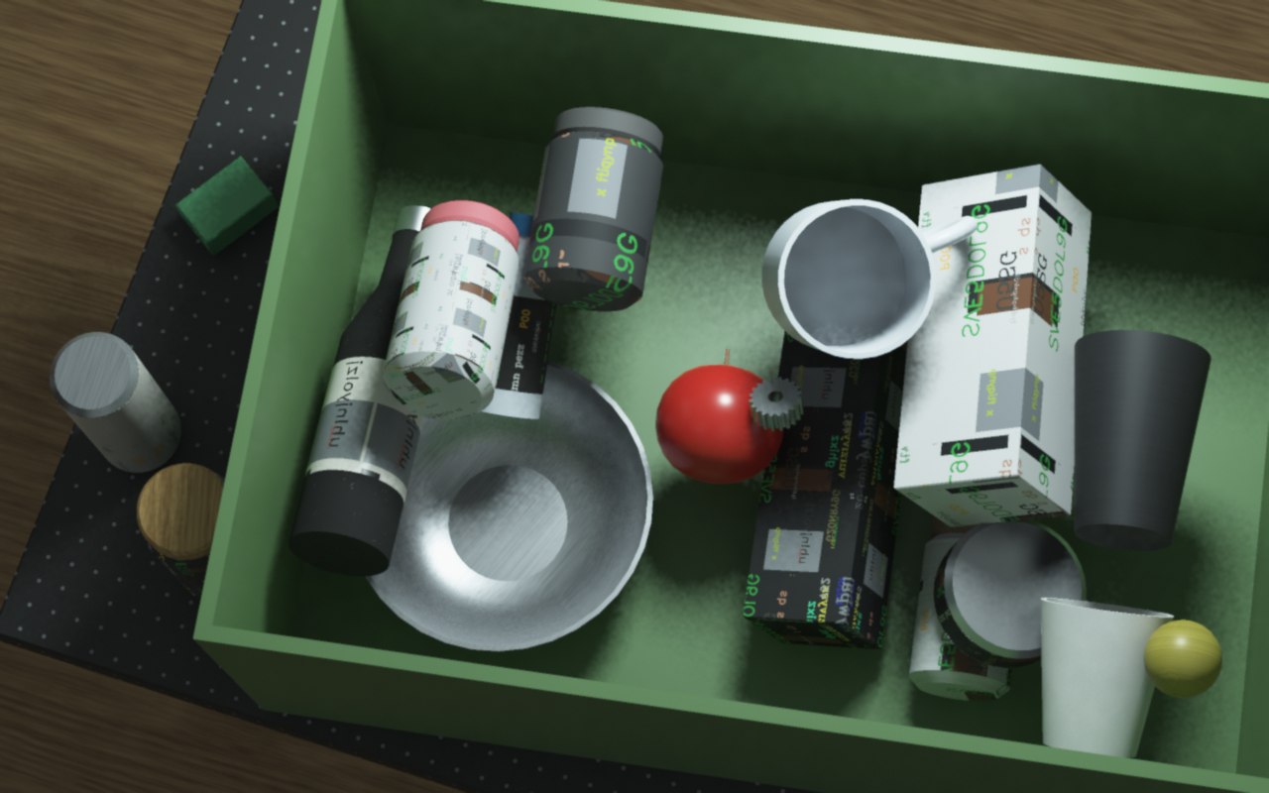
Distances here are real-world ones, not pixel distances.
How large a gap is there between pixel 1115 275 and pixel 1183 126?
0.17 m

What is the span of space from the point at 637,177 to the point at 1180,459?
1.150 ft

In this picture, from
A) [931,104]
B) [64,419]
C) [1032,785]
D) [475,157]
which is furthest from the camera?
[64,419]

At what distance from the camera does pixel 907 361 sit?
1604mm

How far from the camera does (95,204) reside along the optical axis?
247.4cm

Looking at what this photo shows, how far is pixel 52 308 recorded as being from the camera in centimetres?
244.8

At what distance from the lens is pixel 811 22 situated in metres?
2.50

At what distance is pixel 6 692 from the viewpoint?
2351mm

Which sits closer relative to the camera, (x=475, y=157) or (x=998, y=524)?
(x=998, y=524)

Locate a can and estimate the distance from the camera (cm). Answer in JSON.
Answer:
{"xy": [1003, 589], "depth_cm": 159.6}

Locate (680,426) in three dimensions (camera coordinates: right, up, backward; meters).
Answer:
(0.027, -0.018, -1.615)

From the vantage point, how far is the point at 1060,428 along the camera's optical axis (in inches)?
62.32

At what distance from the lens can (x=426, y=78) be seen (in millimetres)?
1711

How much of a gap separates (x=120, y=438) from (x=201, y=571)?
101mm

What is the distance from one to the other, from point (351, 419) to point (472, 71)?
0.781 feet

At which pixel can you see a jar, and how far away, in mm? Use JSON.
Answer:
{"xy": [595, 210], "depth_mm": 1588}

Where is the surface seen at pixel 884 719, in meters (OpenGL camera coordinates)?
(0.152, -0.196, -1.673)

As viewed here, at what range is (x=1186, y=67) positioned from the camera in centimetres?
246.7

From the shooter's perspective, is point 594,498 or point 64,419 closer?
point 594,498
